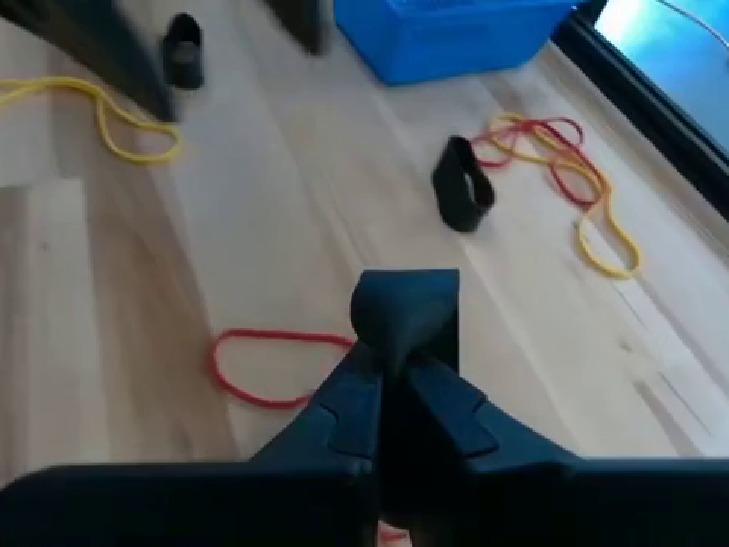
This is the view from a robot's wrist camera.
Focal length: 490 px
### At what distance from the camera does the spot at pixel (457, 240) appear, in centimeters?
26.5 centimeters.

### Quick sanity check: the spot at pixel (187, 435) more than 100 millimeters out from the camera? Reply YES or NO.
YES.

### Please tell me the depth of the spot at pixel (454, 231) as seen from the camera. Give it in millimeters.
268 millimeters.

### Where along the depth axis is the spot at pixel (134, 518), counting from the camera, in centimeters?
3.4 centimeters.

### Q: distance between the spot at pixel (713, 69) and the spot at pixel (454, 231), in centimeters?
270.6 centimeters.

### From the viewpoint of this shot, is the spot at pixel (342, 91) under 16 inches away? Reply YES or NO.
YES.

